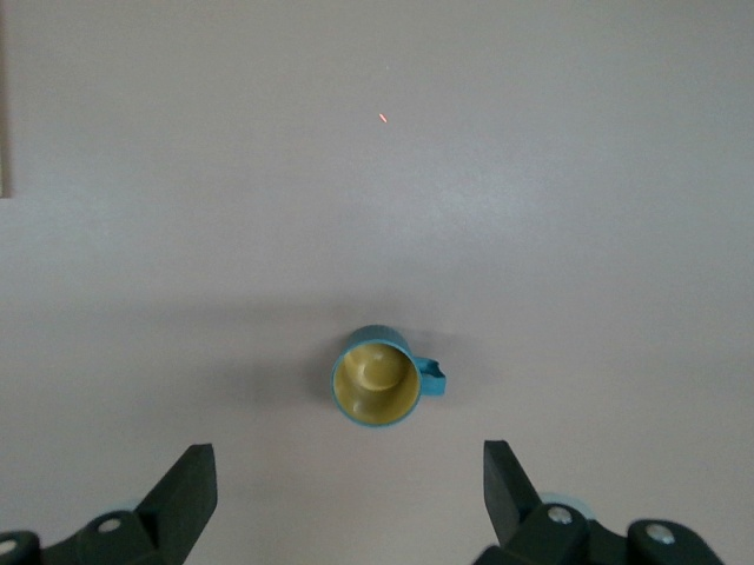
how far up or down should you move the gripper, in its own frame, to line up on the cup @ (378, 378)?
84 millimeters down
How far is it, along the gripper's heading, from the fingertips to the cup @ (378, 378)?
Approx. 336 millimeters
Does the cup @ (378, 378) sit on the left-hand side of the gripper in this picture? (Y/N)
N
